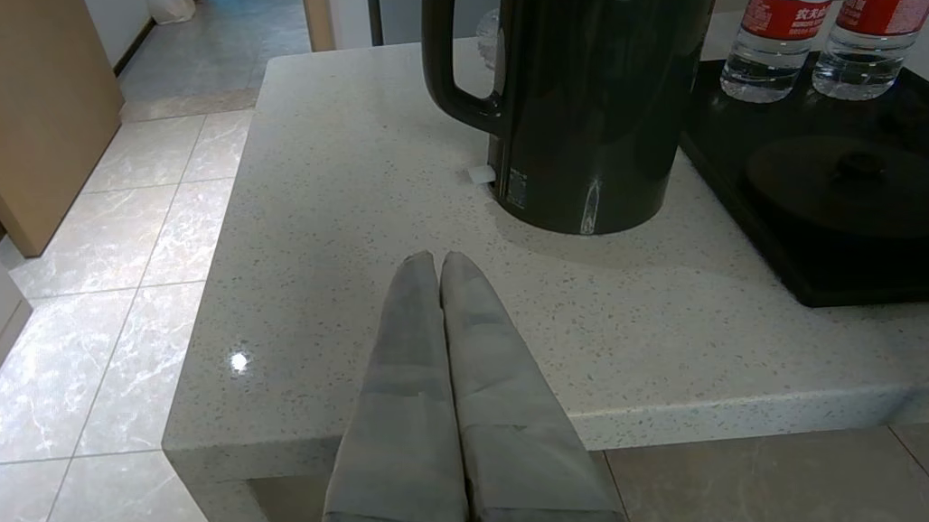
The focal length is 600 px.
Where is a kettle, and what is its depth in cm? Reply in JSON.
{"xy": [587, 98], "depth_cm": 37.9}
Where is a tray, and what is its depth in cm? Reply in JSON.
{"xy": [817, 278], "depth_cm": 37.5}
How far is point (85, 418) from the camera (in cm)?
143.3
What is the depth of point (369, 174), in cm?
52.8
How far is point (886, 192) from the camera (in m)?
0.42
